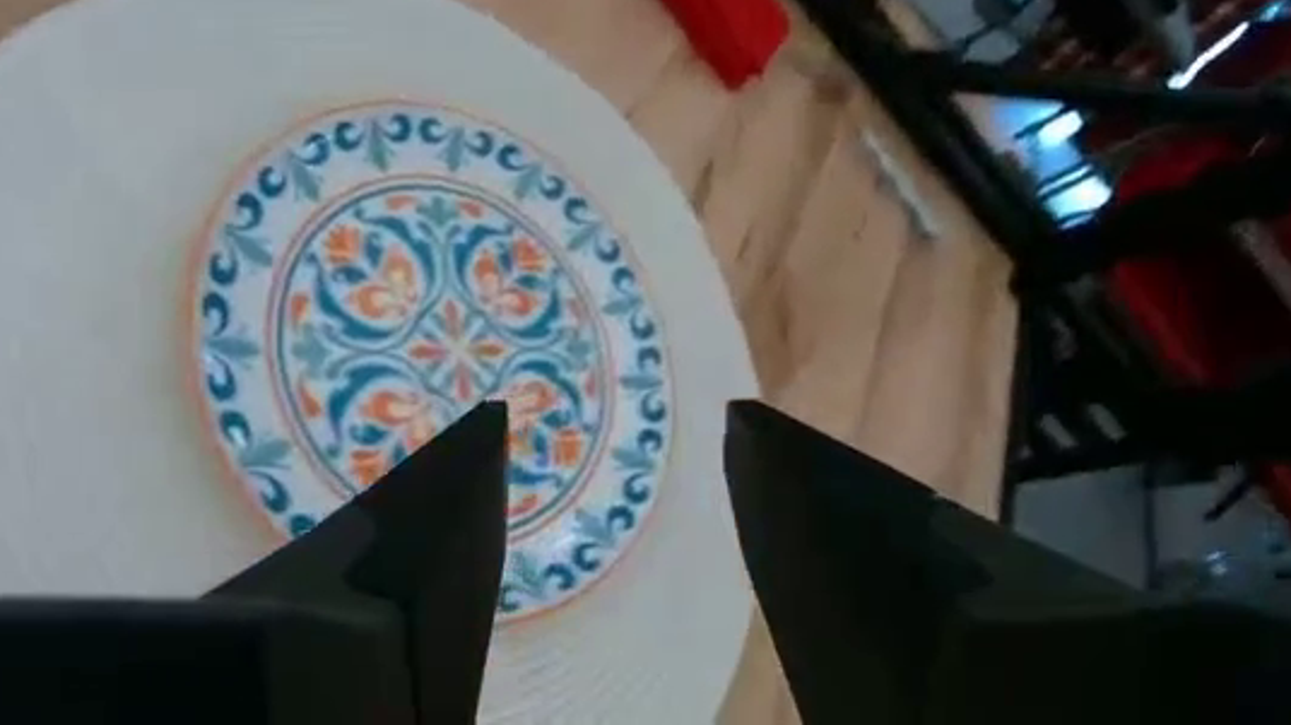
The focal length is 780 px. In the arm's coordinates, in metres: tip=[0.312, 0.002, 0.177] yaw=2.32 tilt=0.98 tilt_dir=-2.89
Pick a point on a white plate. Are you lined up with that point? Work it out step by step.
White plate: at (25, 480)
Where the gripper would land if lowered vertically: (244, 575)
Offset right in the image ≈ -0.065 m
Offset up in the image ≈ 0.021 m
Image right, in the arm's axes = (cos(yaw), sin(yaw)) = (cos(2.32), sin(2.32)) = (-0.681, 0.732)
Image up, in the arm's axes = (-sin(yaw), cos(yaw)) = (-0.732, -0.681)
Move = offset right × image right + offset up × image up = -0.065 × (-0.681, 0.732) + 0.021 × (-0.732, -0.681) = (0.029, -0.062) m
Target = tip + move = (0.312, 0.002) + (0.029, -0.062) = (0.341, -0.060) m
Length of the move = √(0.029² + (-0.062)²) = 0.068 m
Lined up (within 0.02 m)? 0.068 ≥ 0.02, so no
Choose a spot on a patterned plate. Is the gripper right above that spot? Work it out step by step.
Patterned plate: at (415, 290)
Where the gripper would land if lowered vertically: (244, 575)
Offset right in the image ≈ 0.046 m
Offset up in the image ≈ 0.111 m
Image right, in the arm's axes = (cos(yaw), sin(yaw)) = (cos(2.32), sin(2.32)) = (-0.681, 0.732)
Image up, in the arm's axes = (-sin(yaw), cos(yaw)) = (-0.732, -0.681)
Move = offset right × image right + offset up × image up = 0.046 × (-0.681, 0.732) + 0.111 × (-0.732, -0.681) = (-0.113, -0.042) m
Target = tip + move = (0.312, 0.002) + (-0.113, -0.042) = (0.199, -0.040) m
Length of the move = √((-0.113)² + (-0.042)²) = 0.121 m
Lined up (within 0.02 m)? 0.121 ≥ 0.02, so no
